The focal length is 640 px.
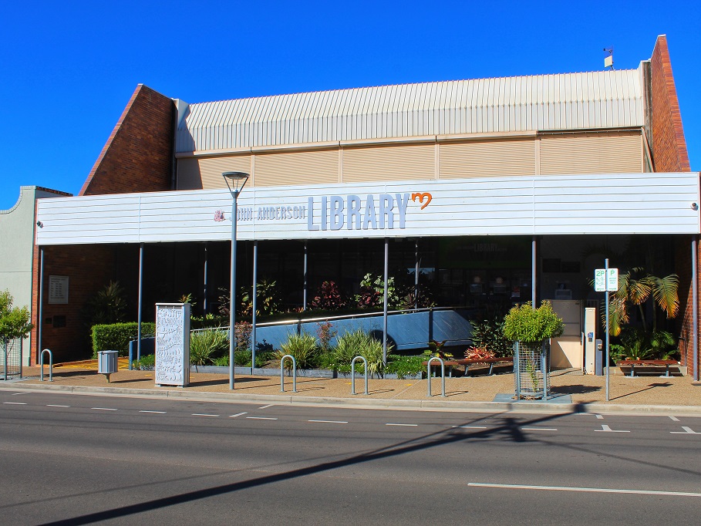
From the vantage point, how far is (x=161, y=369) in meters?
16.5

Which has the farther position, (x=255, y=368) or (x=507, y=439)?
(x=255, y=368)

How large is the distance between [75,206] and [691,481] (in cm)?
1983

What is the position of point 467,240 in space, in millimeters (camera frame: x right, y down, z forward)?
(4573, -888, 24987)

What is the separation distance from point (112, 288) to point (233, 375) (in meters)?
9.39

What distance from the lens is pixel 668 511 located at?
6190 millimetres

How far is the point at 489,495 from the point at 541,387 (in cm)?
826

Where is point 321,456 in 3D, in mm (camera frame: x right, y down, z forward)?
(-403, 2666, 8886)

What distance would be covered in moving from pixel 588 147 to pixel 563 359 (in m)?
8.71

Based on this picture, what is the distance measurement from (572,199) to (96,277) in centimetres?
1671

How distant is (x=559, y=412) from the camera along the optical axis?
1274 cm

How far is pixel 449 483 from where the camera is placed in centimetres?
736

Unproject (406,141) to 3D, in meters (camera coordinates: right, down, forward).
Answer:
(2.20, -4.74, 25.02)

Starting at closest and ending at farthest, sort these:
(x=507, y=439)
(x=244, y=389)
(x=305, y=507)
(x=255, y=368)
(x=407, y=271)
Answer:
(x=305, y=507) < (x=507, y=439) < (x=244, y=389) < (x=255, y=368) < (x=407, y=271)

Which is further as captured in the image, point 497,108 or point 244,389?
point 497,108

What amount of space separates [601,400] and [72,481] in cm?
1028

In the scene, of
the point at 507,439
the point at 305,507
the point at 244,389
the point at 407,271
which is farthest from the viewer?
the point at 407,271

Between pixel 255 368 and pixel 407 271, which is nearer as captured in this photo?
pixel 255 368

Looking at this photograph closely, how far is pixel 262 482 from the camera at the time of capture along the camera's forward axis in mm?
7457

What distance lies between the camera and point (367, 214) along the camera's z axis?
18.5 metres

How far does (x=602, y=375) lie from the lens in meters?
17.3

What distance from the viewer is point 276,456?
8867 mm

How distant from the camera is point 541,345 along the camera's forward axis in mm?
13395
